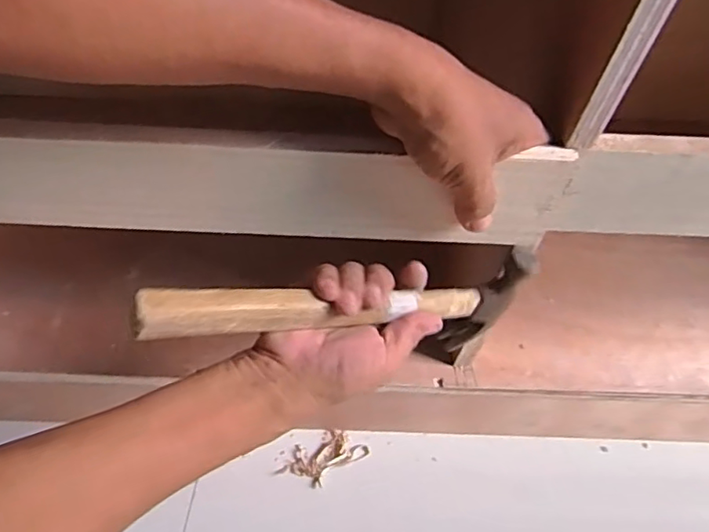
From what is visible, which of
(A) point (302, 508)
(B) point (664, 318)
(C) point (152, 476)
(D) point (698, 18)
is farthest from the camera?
(D) point (698, 18)

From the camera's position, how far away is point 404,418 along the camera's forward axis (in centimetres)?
67.7

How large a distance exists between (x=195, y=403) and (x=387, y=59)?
0.240 meters

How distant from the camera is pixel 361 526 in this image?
620 mm

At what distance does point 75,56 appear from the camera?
238mm

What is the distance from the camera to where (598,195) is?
44.1 centimetres

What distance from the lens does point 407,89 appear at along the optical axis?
12.68 inches

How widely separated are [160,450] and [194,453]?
22 millimetres

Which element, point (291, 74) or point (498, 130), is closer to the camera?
point (291, 74)

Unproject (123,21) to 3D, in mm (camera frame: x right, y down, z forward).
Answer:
(-97, -102, 235)

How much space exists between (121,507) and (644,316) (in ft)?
1.974

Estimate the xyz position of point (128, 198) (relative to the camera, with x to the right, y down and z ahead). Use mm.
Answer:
(-161, -48, 398)

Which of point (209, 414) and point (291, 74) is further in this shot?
point (209, 414)

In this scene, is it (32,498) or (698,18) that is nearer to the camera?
(32,498)

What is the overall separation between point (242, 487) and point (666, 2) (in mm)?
568

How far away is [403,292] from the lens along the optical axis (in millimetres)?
443

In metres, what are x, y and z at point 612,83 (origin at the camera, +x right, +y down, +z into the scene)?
(0.152, -0.109, 0.367)

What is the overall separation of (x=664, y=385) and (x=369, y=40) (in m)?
0.521

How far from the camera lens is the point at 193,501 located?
61.1 centimetres

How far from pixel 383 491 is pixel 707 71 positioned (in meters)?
0.718

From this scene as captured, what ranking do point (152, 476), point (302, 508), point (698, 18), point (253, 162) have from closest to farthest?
point (152, 476), point (253, 162), point (302, 508), point (698, 18)

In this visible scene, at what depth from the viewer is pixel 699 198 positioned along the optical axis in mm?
445

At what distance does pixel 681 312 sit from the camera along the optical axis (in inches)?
27.92
